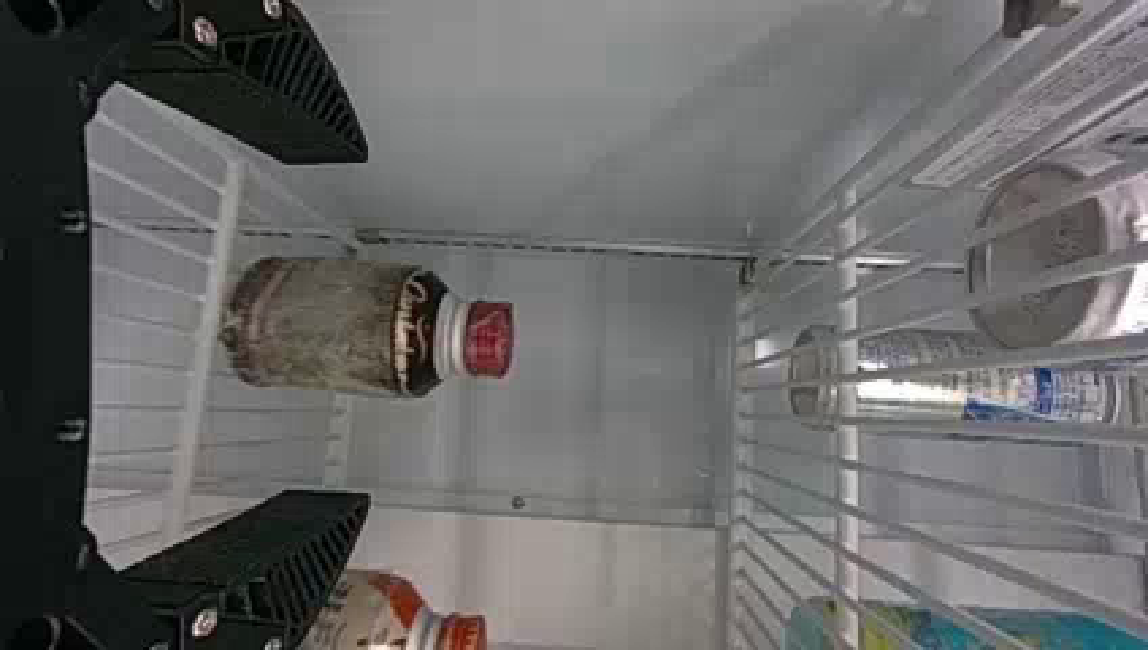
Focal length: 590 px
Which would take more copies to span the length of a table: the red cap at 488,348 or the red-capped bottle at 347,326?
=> The red cap
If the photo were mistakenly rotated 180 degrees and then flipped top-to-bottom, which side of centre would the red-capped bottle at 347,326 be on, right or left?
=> Right
